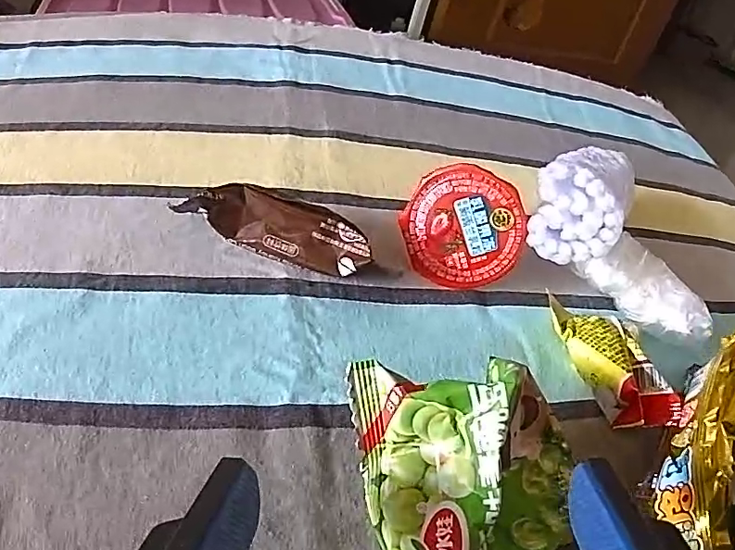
In a 1x2 grid whose cells are indexed by decreasing x, which cell contains the striped cloth seen at [8, 336], column 0 or column 1?
column 1

Suppose someone mistakenly exchanged the positions of the red lid and the brown wrapper. Would the red lid end up on the left or right of the brown wrapper from this camera's view?
left

Splitting the picture with one vertical line so the red lid and the brown wrapper land on different sides, which side gets the red lid: right or left?
right

